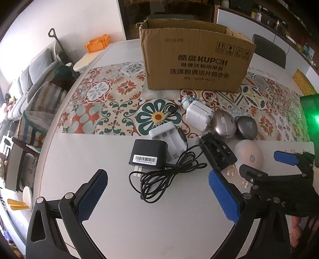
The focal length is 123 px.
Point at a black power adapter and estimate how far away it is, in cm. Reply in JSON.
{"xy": [148, 154], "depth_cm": 17.2}
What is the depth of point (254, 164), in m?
0.151
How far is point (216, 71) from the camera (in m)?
0.216
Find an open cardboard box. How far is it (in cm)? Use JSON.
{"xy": [196, 58], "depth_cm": 19.4}
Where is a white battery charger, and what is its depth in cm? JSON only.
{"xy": [169, 137], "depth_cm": 21.1}
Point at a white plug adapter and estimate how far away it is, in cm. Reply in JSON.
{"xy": [198, 115], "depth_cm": 19.0}
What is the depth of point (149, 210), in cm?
16.5
